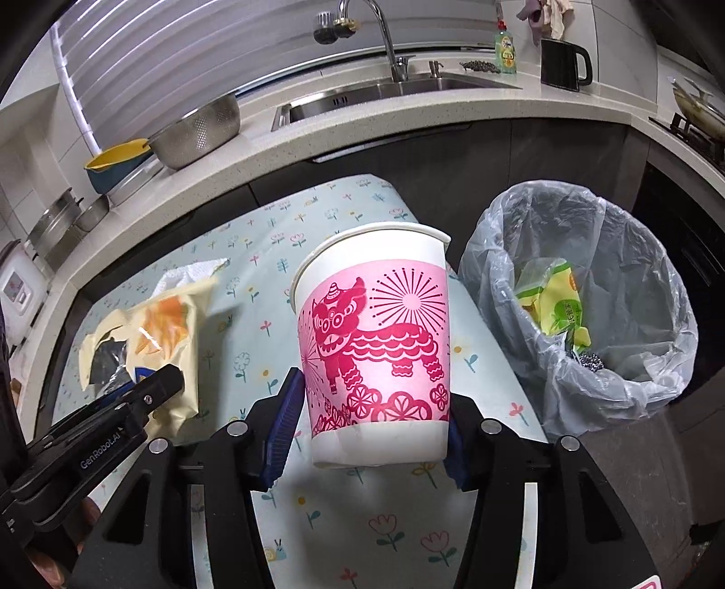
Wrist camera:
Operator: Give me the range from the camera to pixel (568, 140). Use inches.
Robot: About 17.4 in from the camera.
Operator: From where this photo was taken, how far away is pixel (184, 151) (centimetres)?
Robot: 45.5 cm.
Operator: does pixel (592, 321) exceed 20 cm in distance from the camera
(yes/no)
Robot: yes
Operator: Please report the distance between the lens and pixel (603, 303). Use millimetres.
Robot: That's 285 mm.
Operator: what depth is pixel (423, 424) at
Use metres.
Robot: The depth is 0.079 m.
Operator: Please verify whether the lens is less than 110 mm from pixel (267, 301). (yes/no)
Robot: no
